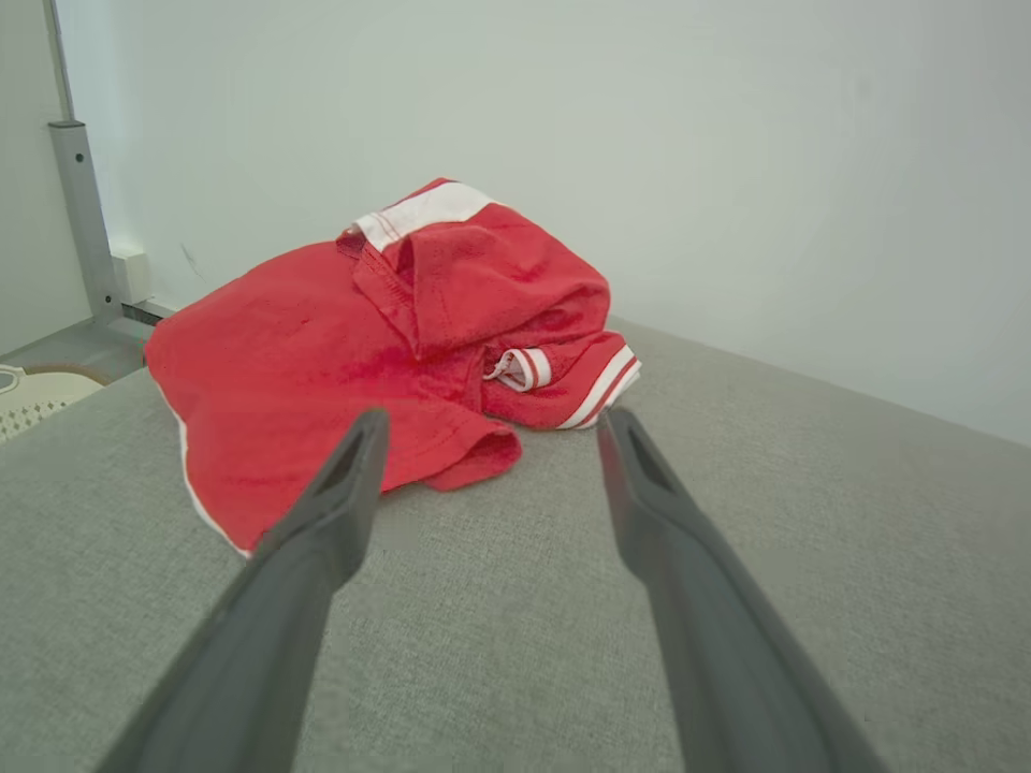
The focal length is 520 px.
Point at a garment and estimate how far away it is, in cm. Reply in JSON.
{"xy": [426, 318], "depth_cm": 27.2}
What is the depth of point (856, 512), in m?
0.292
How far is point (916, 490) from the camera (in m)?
0.322
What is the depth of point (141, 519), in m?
0.238
